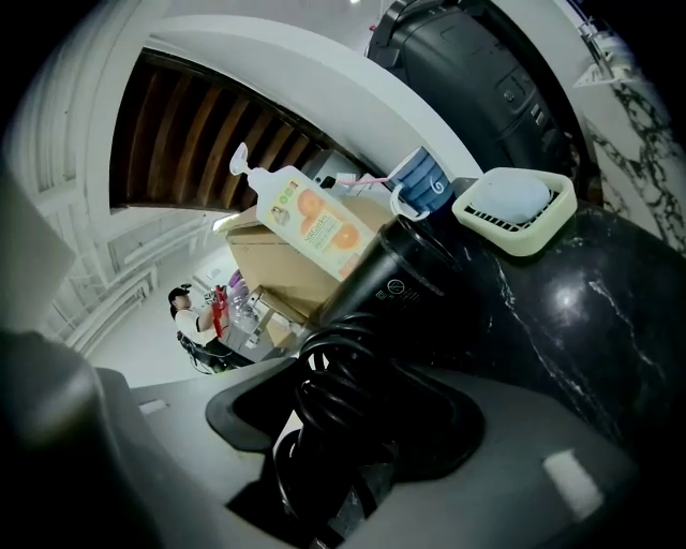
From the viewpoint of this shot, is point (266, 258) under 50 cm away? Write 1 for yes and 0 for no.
1

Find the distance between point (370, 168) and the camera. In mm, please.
Roughly 1719 mm

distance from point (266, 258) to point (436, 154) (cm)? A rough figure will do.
Roughly 58 cm

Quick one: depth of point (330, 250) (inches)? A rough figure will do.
Roughly 9 in

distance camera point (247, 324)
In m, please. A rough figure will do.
Roughly 0.56 m

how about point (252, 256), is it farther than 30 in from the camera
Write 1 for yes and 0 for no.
0

